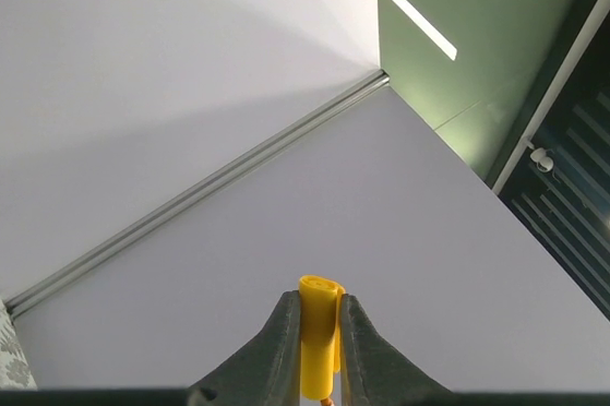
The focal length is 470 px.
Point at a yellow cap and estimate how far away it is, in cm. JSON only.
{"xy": [320, 290], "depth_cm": 13.6}
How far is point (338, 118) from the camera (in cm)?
106.4
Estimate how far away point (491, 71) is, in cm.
197.4
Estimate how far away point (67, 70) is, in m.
0.635
